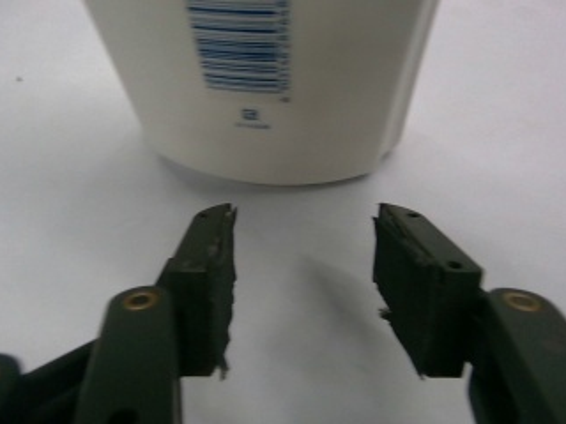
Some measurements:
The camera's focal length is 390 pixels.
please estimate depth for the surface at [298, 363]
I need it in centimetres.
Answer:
Maybe 11.8 cm.
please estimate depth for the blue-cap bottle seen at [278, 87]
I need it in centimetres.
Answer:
Maybe 9.8 cm.
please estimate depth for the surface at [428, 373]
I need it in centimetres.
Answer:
Maybe 7.6 cm.
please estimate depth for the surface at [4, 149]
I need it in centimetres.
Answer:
Maybe 15.7 cm.
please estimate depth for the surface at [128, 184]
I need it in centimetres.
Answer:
Maybe 14.8 cm.
